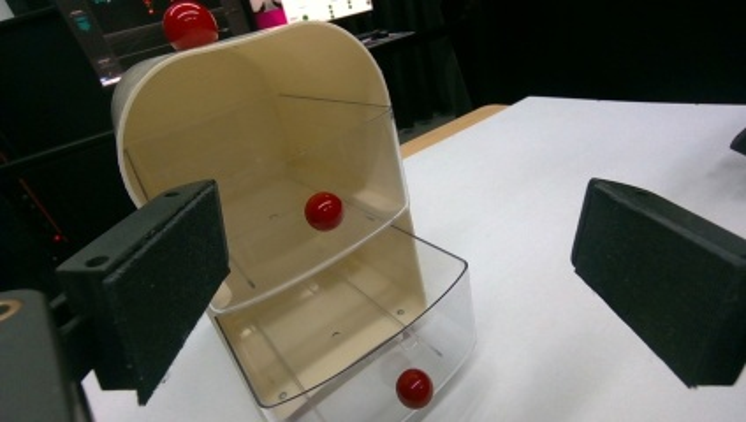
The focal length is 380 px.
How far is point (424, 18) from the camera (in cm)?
249.0
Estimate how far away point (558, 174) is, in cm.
43.2
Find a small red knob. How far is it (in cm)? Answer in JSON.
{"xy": [412, 382], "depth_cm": 17.5}
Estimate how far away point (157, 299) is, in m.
0.068
